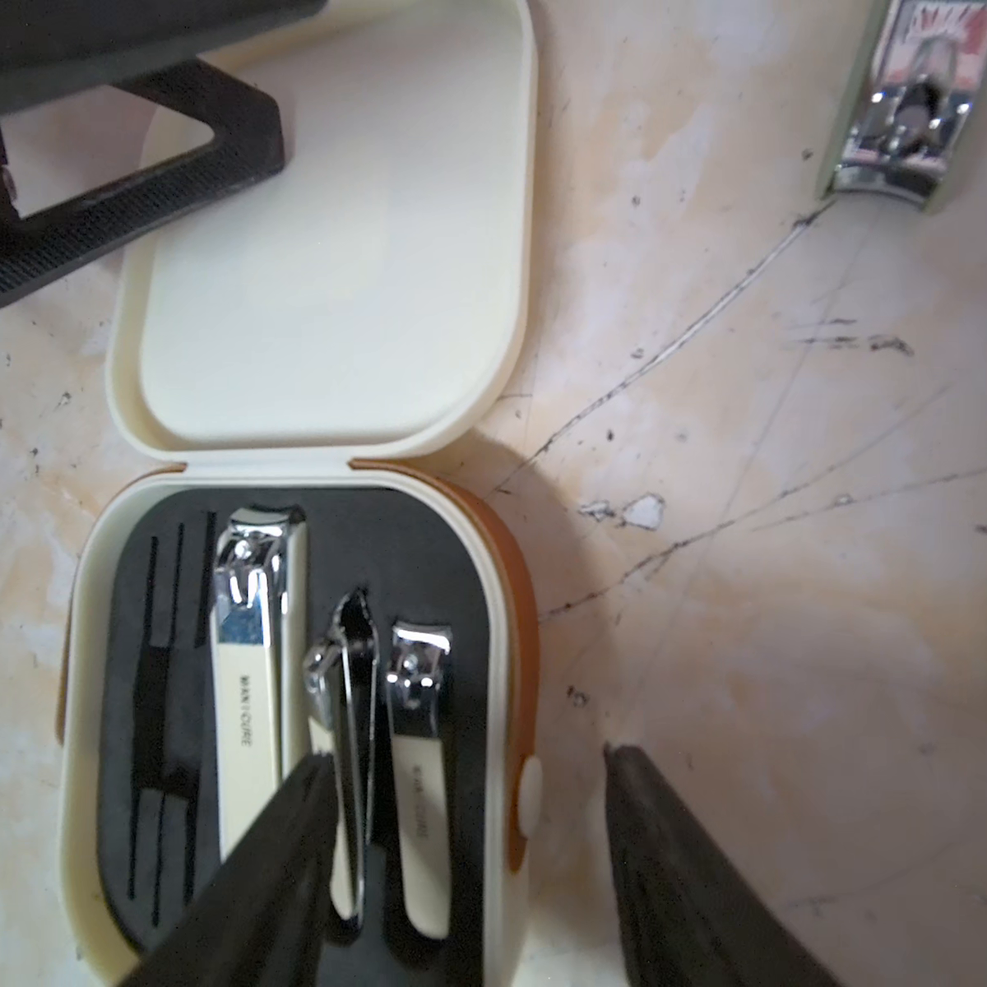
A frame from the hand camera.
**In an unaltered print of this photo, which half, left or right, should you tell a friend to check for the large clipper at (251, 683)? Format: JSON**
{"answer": "left"}

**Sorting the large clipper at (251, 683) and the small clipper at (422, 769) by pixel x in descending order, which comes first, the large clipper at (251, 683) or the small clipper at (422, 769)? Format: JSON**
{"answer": "the small clipper"}

